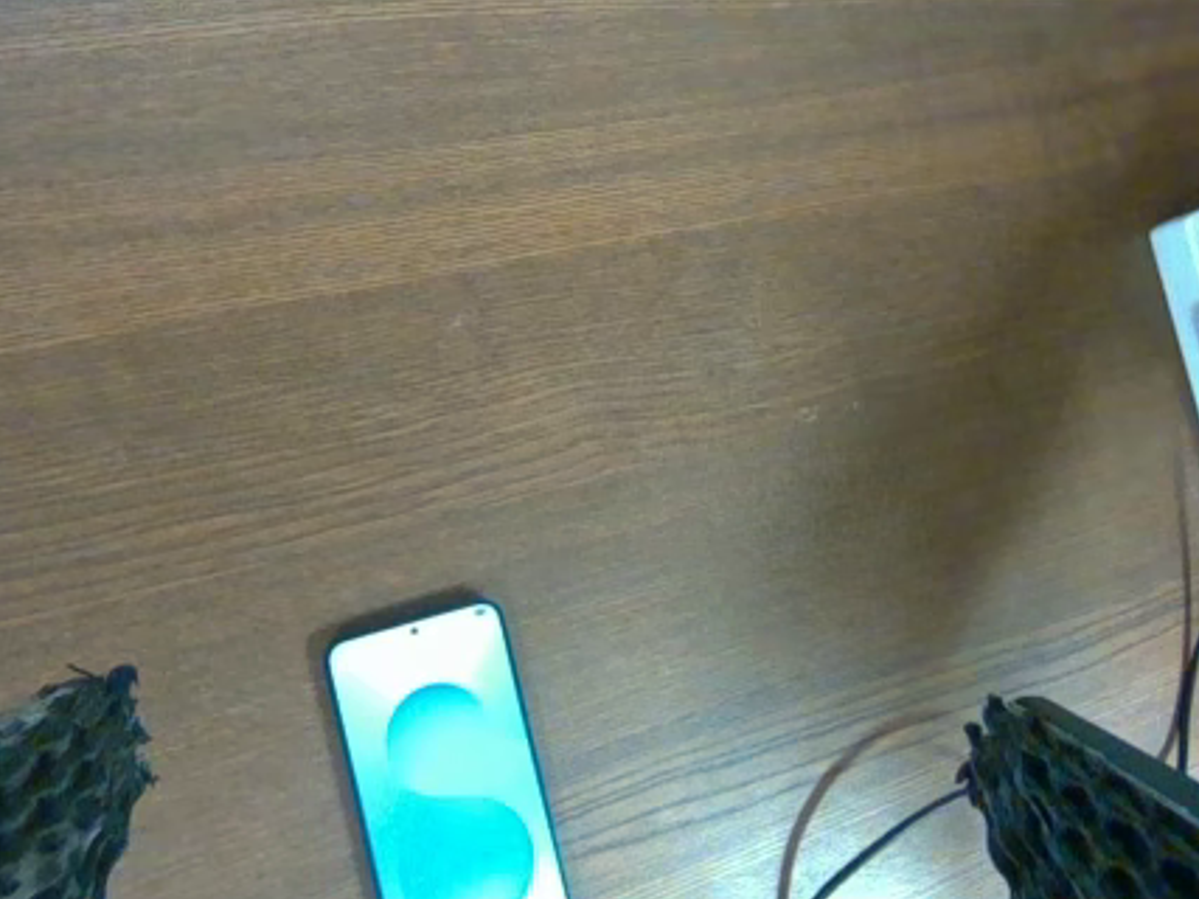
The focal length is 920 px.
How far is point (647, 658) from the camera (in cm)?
41.6
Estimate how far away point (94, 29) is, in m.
0.38
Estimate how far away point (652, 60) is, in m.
0.46
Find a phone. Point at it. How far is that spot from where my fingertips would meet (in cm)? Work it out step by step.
Where the fingertips would meet: pixel (565, 738), depth ≈ 9.5 cm
Phone: pixel (450, 793), depth ≈ 37.3 cm
Forward = object depth − fingertip depth = 37.3 − 9.5 = 27.8 cm
Right of the fingertips ≈ -5.0 cm
Down from the fingertips ≈ 12.1 cm
Straight-line distance = √(forward² + right² + down²) = √(27.8² + (-5.0)² + 12.1²) = 30.7 cm
